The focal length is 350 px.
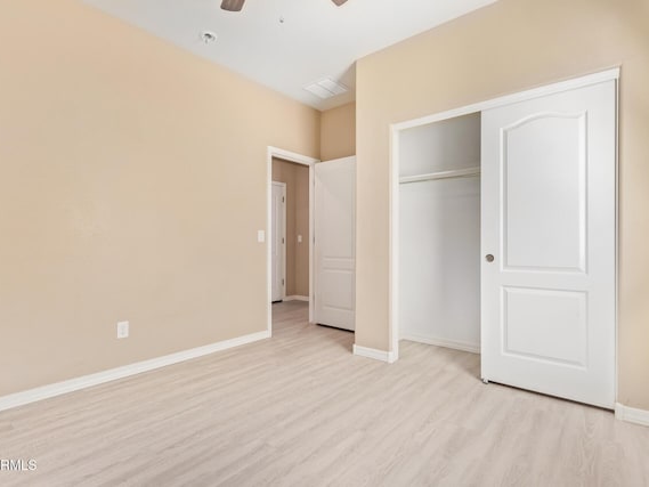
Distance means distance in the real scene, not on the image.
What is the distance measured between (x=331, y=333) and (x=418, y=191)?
6.30ft

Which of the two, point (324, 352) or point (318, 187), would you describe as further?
point (318, 187)

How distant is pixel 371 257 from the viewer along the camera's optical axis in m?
3.36

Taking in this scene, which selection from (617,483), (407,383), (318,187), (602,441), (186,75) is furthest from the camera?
(318,187)

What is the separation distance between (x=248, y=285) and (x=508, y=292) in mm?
2499

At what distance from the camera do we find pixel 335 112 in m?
4.67

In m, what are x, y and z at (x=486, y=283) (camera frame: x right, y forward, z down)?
(1.24, 2.74, 0.31)

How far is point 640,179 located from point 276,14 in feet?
9.04

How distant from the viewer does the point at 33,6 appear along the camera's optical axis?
2434mm

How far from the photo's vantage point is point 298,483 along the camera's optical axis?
158 centimetres

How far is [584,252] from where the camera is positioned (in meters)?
2.33

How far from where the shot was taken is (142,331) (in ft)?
9.83

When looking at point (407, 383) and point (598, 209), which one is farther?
point (407, 383)

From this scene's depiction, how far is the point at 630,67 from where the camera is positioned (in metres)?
2.16

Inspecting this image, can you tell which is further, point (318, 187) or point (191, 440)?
point (318, 187)

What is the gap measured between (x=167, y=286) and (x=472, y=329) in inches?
115

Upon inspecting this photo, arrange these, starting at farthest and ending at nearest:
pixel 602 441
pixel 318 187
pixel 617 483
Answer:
1. pixel 318 187
2. pixel 602 441
3. pixel 617 483

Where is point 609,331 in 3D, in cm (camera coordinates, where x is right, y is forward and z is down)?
(179, 225, 55)

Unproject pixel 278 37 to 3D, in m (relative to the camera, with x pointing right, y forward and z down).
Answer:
(-0.40, 3.11, -1.81)

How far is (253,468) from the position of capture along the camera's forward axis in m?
1.69

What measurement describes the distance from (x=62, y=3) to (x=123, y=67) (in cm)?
52

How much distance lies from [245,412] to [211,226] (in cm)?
188

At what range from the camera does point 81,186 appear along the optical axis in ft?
8.68
